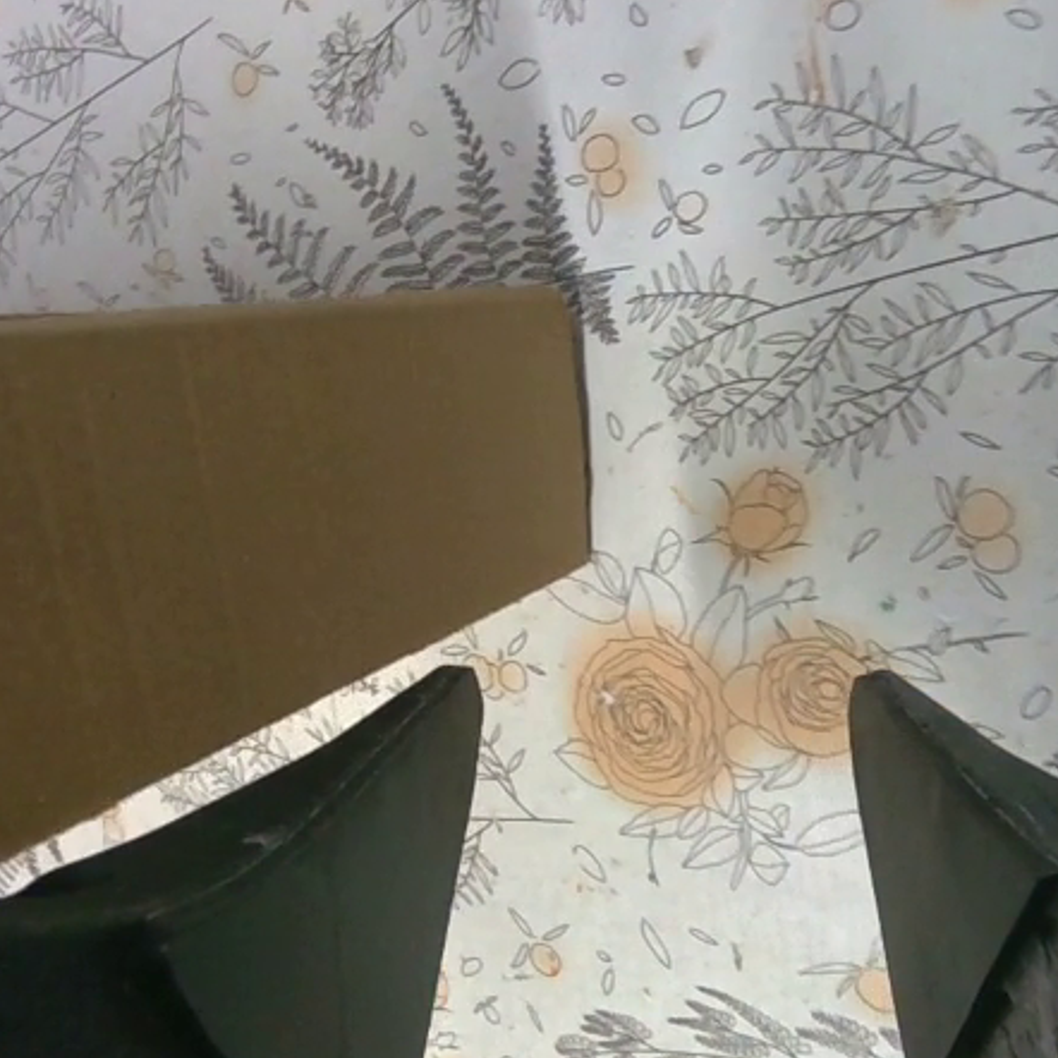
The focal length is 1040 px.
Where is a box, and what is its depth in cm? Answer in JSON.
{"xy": [41, 542], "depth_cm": 12.6}
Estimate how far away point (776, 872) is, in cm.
23.2
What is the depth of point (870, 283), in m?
0.20
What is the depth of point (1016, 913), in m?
0.08
